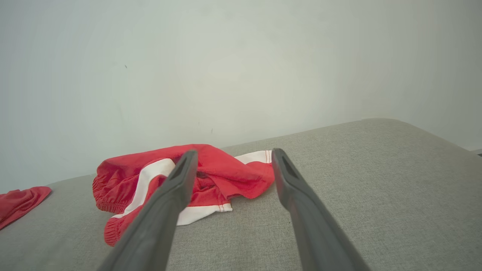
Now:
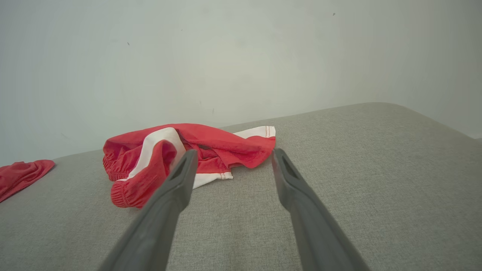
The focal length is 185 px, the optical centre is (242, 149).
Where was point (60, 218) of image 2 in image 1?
[52, 255]
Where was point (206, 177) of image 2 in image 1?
[203, 210]
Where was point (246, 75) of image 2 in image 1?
[244, 95]
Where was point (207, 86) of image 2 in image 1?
[205, 107]
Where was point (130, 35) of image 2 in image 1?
[128, 60]
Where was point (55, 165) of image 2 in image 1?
[51, 191]
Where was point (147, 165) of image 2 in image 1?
[142, 201]
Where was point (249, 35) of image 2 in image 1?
[245, 56]
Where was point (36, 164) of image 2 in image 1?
[32, 191]
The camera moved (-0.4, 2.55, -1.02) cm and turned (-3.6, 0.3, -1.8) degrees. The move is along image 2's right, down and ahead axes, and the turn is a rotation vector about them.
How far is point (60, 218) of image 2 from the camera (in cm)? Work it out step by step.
In image 1: (52, 255)
Lens distortion: too large to triangulate
Estimated depth: about 27.6 cm
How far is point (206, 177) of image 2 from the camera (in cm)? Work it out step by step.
In image 1: (203, 210)
Lens distortion: small
With the camera's turn undone = (203, 210) rotated by (3.6, -0.3, 1.8) degrees = (201, 196)
Shift in y = 196 - 177 = 19 px
Pixels from centre = 196 - 149 = 47 px
Depth = (focal length * move down - pixels from centre * move ahead) / shift = (185 * 2.55 - 47 * (-1.02)) / 19 = (471.75 - (-47.94)) / 19 = 519.69 / 19 = 27.4 cm
